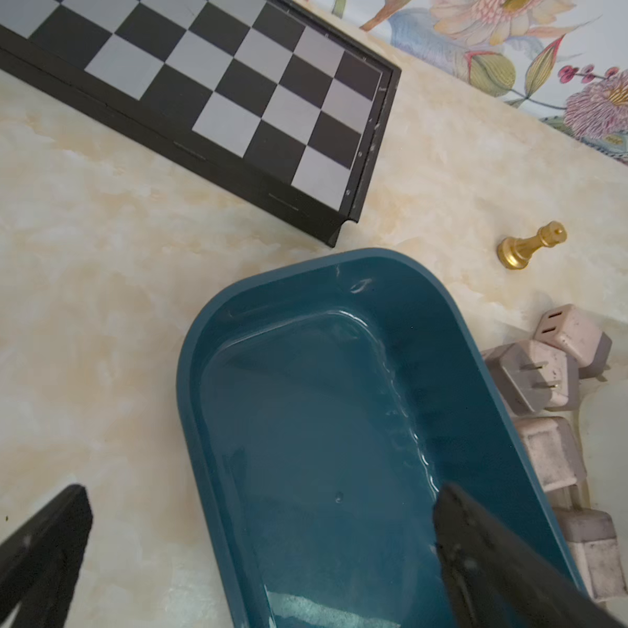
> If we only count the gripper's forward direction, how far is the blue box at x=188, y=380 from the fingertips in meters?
0.062 meters
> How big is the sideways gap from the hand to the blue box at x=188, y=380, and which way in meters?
0.033 meters left
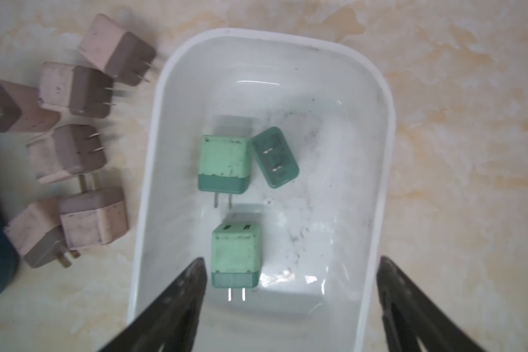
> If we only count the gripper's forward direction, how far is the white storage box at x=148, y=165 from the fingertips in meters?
0.070 meters
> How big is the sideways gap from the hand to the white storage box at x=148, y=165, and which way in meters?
0.102 meters left
